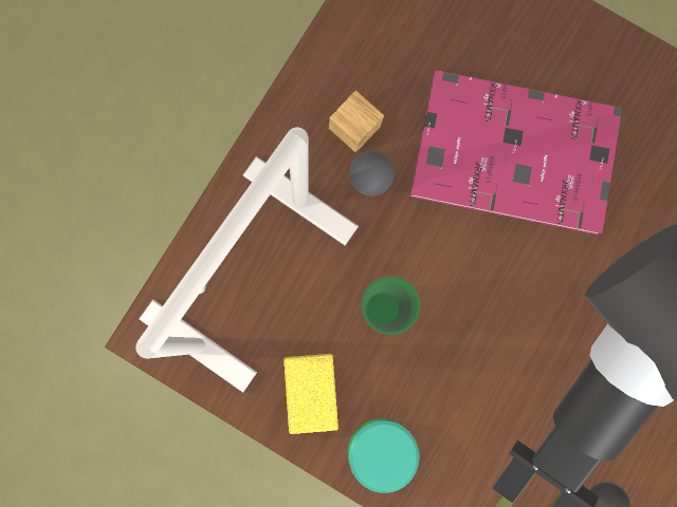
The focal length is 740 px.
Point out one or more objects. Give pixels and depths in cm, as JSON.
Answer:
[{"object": "block", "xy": [355, 120], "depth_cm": 93.0}, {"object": "can", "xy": [383, 455], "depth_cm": 89.5}, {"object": "book", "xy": [516, 152], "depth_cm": 96.9}, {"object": "ball", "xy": [371, 173], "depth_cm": 91.5}]

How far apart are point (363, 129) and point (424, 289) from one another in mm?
219

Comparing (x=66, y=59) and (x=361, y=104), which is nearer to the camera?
(x=361, y=104)

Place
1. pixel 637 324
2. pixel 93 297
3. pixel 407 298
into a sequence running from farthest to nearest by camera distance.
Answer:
1. pixel 93 297
2. pixel 407 298
3. pixel 637 324

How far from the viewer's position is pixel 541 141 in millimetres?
973

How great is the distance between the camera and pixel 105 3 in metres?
1.830

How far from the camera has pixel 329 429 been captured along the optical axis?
90.1 cm

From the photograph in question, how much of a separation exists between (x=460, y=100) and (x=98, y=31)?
1184mm

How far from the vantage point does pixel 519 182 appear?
965mm

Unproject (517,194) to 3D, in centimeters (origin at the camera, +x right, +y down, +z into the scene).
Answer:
(23.1, -7.6, 96.3)

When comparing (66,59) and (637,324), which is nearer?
(637,324)

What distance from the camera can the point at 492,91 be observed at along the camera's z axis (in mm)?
978

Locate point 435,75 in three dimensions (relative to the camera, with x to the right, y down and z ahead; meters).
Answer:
(0.127, -0.233, 0.978)

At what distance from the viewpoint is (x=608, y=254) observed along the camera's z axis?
972mm

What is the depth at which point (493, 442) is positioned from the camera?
937 millimetres

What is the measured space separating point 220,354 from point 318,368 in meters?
0.125

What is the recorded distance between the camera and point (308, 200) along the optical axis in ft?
3.124

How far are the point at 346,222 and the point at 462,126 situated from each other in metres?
0.198
